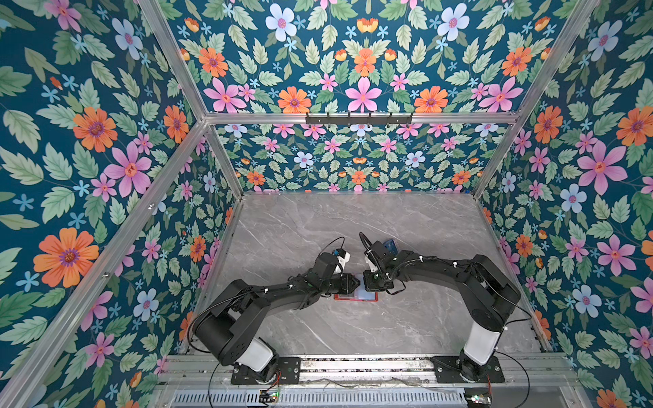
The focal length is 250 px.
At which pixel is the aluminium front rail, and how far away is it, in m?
(175, 374), 0.776 m
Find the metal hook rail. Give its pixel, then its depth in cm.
(390, 120), 93.2 cm
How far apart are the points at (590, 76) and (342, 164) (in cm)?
84.7
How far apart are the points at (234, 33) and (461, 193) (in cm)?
112.8
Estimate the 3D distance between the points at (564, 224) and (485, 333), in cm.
50.0
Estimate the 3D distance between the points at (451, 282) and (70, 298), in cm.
79.0
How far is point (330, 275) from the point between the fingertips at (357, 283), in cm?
18.7
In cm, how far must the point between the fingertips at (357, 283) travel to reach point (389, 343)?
21.7
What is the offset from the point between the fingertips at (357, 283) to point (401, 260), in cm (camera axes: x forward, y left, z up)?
-20.6, -11.1, 11.7
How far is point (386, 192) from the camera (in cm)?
125.5
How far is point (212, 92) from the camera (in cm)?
88.1
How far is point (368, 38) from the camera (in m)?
0.755
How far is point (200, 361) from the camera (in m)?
0.793
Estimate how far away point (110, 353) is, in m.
0.605
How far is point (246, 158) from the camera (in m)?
1.112
